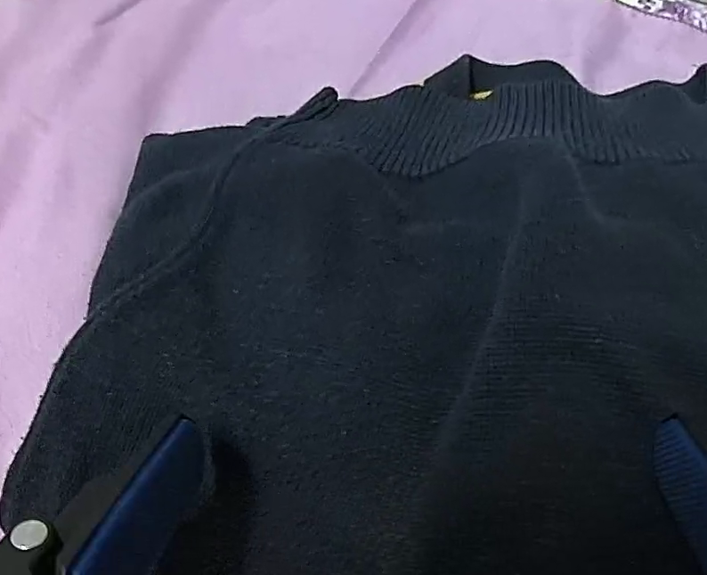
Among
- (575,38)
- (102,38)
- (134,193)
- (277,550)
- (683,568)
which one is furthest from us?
(102,38)

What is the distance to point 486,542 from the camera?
3.99 inches

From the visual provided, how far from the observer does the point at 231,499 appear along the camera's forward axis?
119 millimetres

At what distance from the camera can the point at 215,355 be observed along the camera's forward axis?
0.15 meters

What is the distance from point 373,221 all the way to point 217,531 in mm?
105

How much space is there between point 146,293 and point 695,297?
6.20 inches

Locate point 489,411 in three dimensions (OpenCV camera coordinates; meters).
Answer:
(0.030, 0.028, 0.119)

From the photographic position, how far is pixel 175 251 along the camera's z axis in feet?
0.57

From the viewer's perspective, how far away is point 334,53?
27.0 centimetres

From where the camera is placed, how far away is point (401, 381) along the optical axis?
0.436 ft

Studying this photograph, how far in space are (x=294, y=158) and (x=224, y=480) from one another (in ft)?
0.38

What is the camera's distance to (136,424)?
128mm

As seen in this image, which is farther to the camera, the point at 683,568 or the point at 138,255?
the point at 138,255

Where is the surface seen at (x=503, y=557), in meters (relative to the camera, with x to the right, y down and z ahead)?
(0.029, 0.055, 0.099)

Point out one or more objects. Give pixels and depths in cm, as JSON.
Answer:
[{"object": "small navy knit sweater", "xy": [524, 324], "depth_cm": 13.0}]

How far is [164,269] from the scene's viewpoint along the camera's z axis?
168 millimetres

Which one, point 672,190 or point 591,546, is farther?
point 672,190

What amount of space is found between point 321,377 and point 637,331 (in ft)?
0.26
